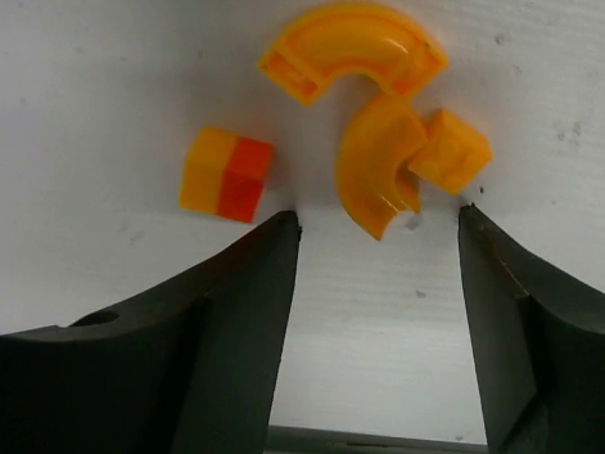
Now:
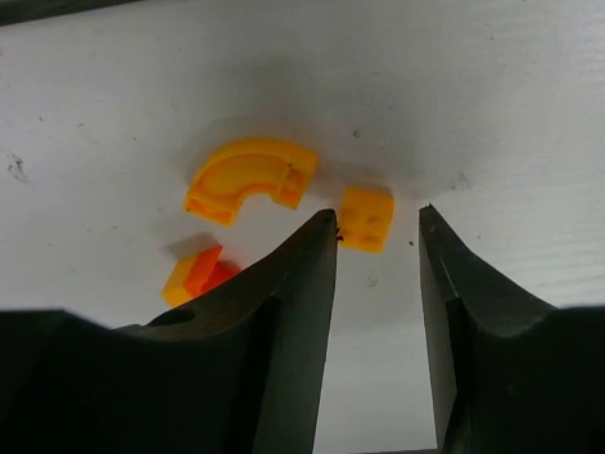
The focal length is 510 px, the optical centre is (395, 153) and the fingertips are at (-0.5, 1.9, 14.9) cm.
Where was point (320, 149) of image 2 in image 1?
[452, 42]
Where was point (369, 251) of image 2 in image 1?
[447, 188]
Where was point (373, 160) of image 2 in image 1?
[500, 75]
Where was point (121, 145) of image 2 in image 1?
out of view
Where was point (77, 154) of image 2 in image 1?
out of view
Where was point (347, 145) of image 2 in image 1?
[482, 48]
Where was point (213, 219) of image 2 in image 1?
[291, 89]
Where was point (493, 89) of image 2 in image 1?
out of view
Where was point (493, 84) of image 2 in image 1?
out of view
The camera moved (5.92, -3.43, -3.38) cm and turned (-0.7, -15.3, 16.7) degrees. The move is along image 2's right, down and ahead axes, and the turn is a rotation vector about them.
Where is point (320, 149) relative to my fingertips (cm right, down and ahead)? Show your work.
In image 1: (452, 42)
Lens distortion: small
With the camera's turn undone = (452, 42) rotated by (0.7, 15.3, -16.7) degrees = (557, -4)
Disparity in x = 557 − 320 = 237 px
Pixels from centre = 557 − 395 = 162 px
Depth = (focal length × move right − pixels from centre × move ahead) ÷ disparity = (510 × 5.92 − 162 × (-3.38)) ÷ 237 = (3019.2 − (-547.56)) ÷ 237 = 3566.76 ÷ 237 = 15.0 cm
Right of the camera = (x − centre x) × depth ÷ focal length = (320 − 395) × 15.0 ÷ 510 = -2.2 cm
Down from the camera = (y − centre y) × depth ÷ focal length = (149 − 153) × 15.0 ÷ 510 = -0.1 cm
Offset = (right, down, depth) − fingertips = (-2.2, -0.1, 15.0) − (-0.5, 1.9, 14.9) = (-1.7, -2.0, 0.1) cm
Between the fingers? no
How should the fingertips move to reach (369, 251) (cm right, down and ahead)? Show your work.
In image 1: (447, 188)
Lens distortion: small
With the camera's turn undone = (447, 188) rotated by (0.7, 15.3, -16.7) degrees = (598, 146)
Disparity in x = 598 − 369 = 229 px
Pixels from centre = 598 − 395 = 203 px
Depth = (focal length × move right − pixels from centre × move ahead) ÷ disparity = (510 × 5.92 − 203 × (-3.38)) ÷ 229 = (3019.2 − (-686.14)) ÷ 229 = 3705.34 ÷ 229 = 16.2 cm
Right of the camera = (x − centre x) × depth ÷ focal length = (369 − 395) × 16.2 ÷ 510 = -0.8 cm
Down from the camera = (y − centre y) × depth ÷ focal length = (251 − 153) × 16.2 ÷ 510 = 3.1 cm
Offset = (right, down, depth) − fingertips = (-0.8, 3.1, 16.2) − (-0.5, 1.9, 14.9) = (-0.3, 1.2, 1.3) cm
Between the fingers? maybe
